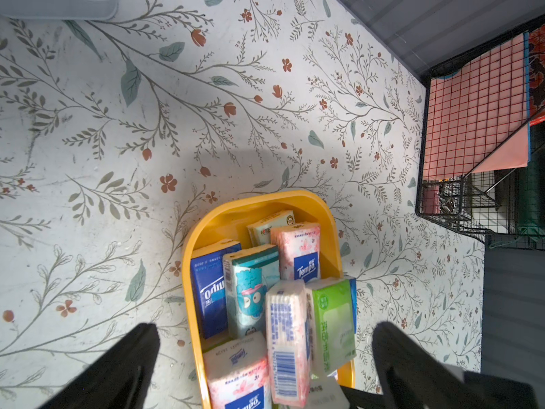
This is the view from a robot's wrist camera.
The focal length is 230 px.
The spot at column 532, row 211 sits 48.5 cm from the camera.
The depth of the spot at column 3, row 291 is 15.4 cm.
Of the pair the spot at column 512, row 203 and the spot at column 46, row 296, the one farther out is the spot at column 512, row 203.
